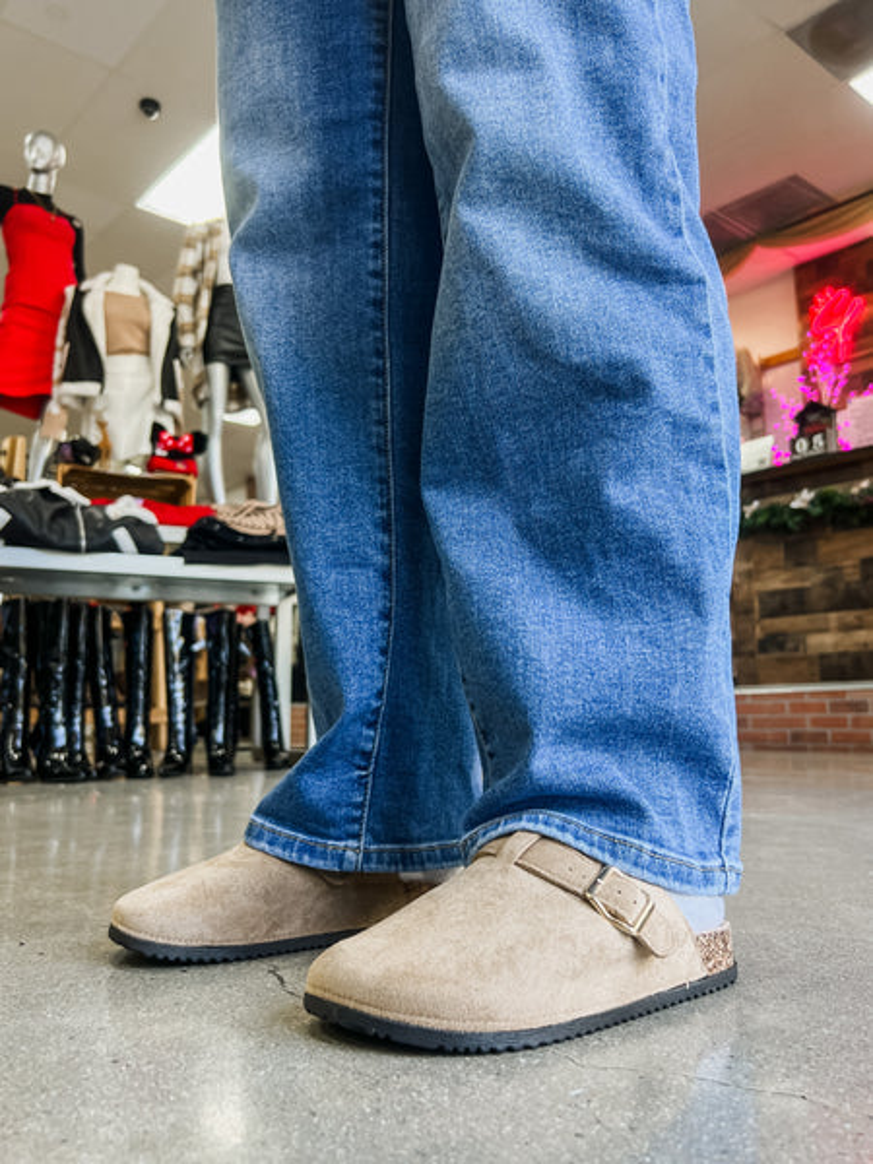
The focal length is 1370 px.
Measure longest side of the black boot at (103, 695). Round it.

0.5 meters

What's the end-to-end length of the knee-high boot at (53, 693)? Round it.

0.5 meters

